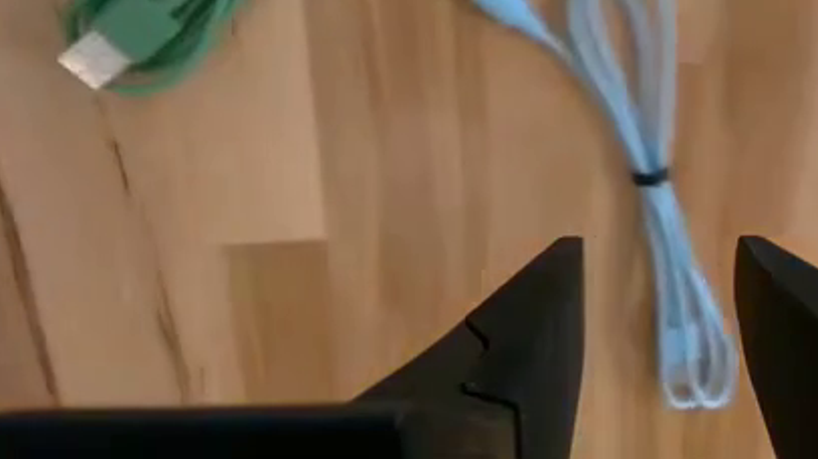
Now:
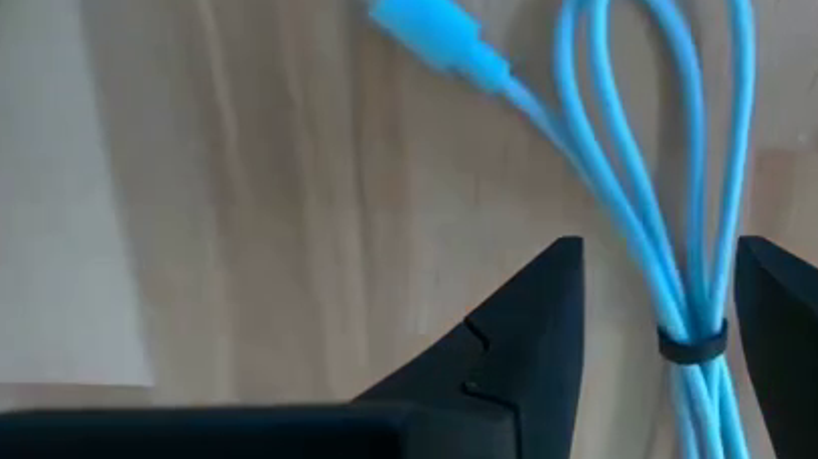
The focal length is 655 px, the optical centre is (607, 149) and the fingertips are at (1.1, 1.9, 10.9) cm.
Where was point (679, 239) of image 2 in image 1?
[640, 124]
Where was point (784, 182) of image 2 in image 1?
[695, 86]
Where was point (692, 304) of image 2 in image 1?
[649, 151]
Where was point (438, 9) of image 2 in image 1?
out of view
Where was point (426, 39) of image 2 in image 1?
[500, 12]
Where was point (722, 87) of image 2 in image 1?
[657, 33]
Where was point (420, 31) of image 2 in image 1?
[497, 8]
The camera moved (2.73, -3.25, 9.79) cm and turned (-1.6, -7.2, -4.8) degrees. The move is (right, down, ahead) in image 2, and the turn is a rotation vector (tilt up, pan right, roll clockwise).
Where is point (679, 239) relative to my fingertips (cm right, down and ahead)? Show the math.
Match in image 1: (640, 124)
Lens distortion: small
Without the rotation = (640, 124) rotated by (1.6, 7.2, 4.8) degrees = (726, 112)
Disparity in y = 112 - 239 = -127 px
Pixels from centre = 112 - 149 = -37 px
Depth = (focal length * move down - pixels from centre * move ahead) / disparity = (655 * (-3.25) - (-37) * 9.79) / (-127) = (-2128.75 - (-362.23)) / (-127) = -1766.52 / (-127) = 13.9 cm
Right of the camera = (x - centre x) * depth / focal length = (679 - 607) * 13.9 / 655 = 1.5 cm
Down from the camera = (y - centre y) * depth / focal length = (239 - 149) * 13.9 / 655 = 1.9 cm
From the fingertips = (right, down, depth) - fingertips = (1.5, 1.9, 13.9) - (1.1, 1.9, 10.9) = (0.4, 0.0, 3.0) cm
Would the fingertips close on that exact spot? no
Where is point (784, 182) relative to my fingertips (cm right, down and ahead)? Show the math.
Match in image 1: (695, 86)
Lens distortion: small
Without the rotation = (695, 86) rotated by (1.6, 7.2, 4.8) degrees = (787, 77)
Disparity in y = 77 - 182 = -105 px
Pixels from centre = 77 - 149 = -72 px
Depth = (focal length * move down - pixels from centre * move ahead) / disparity = (655 * (-3.25) - (-72) * 9.79) / (-105) = (-2128.75 - (-704.88)) / (-105) = -1423.87 / (-105) = 13.6 cm
Right of the camera = (x - centre x) * depth / focal length = (784 - 607) * 13.6 / 655 = 3.7 cm
Down from the camera = (y - centre y) * depth / focal length = (182 - 149) * 13.6 / 655 = 0.7 cm
From the fingertips = (right, down, depth) - fingertips = (3.7, 0.7, 13.6) - (1.1, 1.9, 10.9) = (2.6, -1.2, 2.7) cm
Would the fingertips close on that exact spot? no
